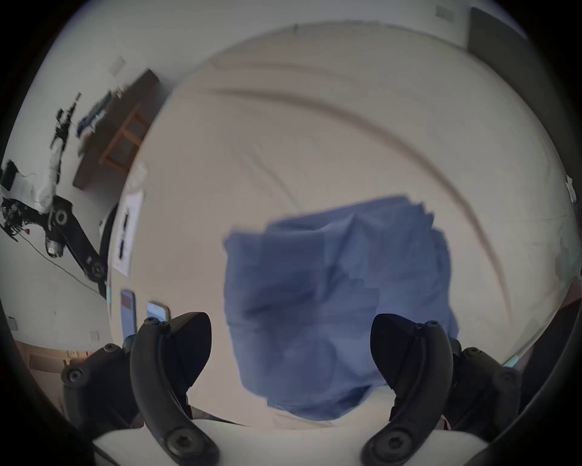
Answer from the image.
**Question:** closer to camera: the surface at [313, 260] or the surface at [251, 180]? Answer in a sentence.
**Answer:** That would be the surface at [313, 260].

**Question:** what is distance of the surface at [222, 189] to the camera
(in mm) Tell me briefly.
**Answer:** Looks like 248 millimeters.

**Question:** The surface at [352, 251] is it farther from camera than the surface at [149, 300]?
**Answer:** no

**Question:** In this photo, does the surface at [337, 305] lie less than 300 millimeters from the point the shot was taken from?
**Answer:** yes

